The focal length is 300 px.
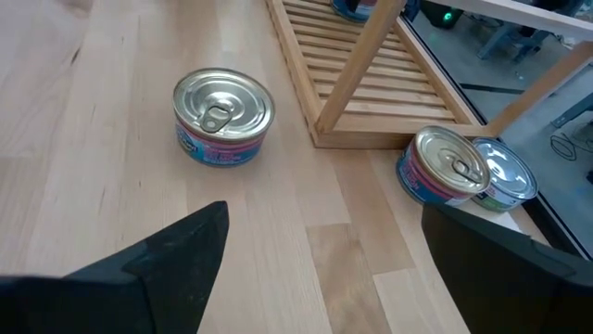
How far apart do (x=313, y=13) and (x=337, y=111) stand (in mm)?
286

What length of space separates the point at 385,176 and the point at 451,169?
0.207 feet

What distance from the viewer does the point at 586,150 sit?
2342 millimetres

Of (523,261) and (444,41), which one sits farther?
(444,41)

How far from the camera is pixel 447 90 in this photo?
43.5 cm

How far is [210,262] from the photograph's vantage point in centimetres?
8.9

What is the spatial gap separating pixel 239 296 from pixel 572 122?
11.303 feet

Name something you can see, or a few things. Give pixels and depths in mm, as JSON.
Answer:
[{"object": "pull-tab can", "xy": [222, 117], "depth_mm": 246}]

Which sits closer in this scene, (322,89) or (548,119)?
(322,89)

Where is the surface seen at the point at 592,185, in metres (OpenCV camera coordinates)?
(2.046, 0.125, 2.055)

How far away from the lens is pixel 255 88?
0.27 m

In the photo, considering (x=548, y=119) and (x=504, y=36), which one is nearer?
(x=548, y=119)

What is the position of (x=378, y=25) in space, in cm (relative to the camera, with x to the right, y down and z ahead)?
(5.9, -10.2, 21.5)

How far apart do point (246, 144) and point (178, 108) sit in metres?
0.06

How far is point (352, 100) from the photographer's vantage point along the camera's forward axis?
376 millimetres

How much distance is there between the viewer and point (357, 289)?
9.14 inches

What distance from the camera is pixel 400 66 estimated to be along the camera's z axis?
463 mm

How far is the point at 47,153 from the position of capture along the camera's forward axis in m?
0.22
